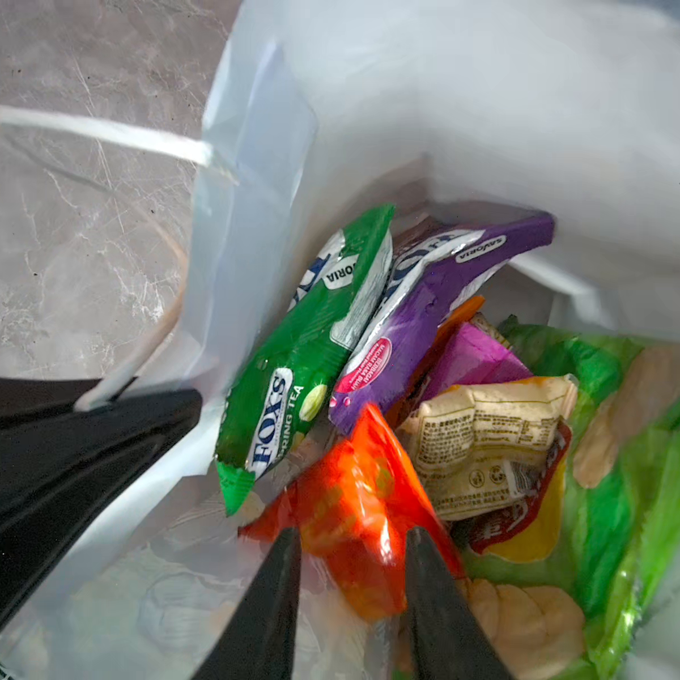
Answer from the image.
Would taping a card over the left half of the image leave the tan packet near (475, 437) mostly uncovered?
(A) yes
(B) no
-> A
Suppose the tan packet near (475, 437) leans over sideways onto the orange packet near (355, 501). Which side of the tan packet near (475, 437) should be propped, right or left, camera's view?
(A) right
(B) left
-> B
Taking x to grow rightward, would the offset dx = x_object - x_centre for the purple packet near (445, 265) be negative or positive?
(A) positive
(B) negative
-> A
